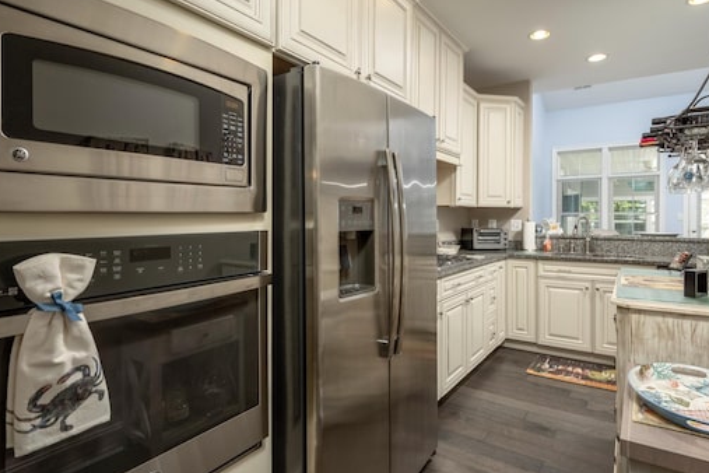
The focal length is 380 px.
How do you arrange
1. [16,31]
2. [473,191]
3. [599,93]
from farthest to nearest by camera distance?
[599,93] → [473,191] → [16,31]

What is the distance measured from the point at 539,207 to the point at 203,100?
6.01 metres

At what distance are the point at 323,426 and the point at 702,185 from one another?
1.81m

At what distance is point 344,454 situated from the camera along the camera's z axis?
1.40 metres

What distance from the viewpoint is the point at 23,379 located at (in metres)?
0.75

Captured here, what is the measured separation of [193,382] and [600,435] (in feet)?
7.66

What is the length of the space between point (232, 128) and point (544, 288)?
332 centimetres

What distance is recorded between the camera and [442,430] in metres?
2.33

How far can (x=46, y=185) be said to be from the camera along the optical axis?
0.78m

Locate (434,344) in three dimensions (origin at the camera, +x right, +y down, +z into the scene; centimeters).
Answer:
(43, 57, 199)

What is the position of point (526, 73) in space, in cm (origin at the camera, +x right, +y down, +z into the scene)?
(184, -174, 380)

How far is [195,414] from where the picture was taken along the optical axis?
107 centimetres

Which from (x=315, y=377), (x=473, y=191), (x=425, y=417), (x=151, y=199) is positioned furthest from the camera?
(x=473, y=191)

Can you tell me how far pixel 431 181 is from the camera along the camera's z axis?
74.8 inches

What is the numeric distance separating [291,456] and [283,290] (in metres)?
0.55

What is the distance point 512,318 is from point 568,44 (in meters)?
2.59

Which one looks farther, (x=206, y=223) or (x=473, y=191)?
(x=473, y=191)

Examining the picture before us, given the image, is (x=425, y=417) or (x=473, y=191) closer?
(x=425, y=417)

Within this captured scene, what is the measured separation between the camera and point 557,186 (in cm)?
635

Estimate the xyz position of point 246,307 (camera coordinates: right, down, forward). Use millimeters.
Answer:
(-322, 211, 1187)

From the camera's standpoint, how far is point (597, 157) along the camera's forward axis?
5.96 metres

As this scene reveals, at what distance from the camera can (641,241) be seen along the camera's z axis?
3.41 metres

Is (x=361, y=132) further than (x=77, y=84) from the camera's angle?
Yes
